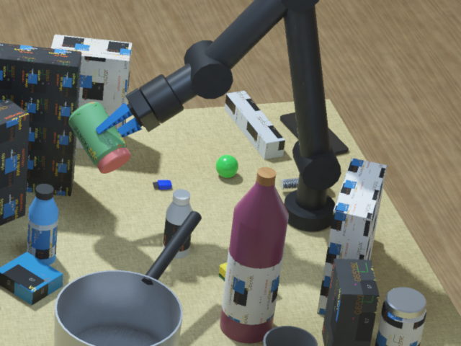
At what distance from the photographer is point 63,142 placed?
312.0 cm

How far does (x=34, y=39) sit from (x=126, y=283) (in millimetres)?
2570

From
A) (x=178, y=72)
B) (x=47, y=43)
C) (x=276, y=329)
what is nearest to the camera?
(x=276, y=329)

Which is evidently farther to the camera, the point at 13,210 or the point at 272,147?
the point at 272,147

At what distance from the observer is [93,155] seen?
9.793ft

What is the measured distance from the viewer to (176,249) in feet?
9.449

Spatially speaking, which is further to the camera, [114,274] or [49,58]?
[49,58]

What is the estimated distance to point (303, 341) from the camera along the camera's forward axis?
110.75 inches

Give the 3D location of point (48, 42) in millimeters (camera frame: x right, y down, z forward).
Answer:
(-547, -391, 5302)

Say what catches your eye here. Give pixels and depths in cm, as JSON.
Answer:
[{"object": "box", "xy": [254, 125], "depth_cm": 337.4}]

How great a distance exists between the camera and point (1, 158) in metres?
3.009

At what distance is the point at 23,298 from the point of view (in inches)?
115.20

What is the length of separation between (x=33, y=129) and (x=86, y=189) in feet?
0.558

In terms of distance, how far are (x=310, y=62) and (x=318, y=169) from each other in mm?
216

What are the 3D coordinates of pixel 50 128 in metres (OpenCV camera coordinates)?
(-0.317, -0.078, 3.105)

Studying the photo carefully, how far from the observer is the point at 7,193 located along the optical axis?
10.049ft

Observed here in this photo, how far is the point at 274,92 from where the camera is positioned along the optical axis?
5.196 m

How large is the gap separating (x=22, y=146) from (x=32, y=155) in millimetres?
107
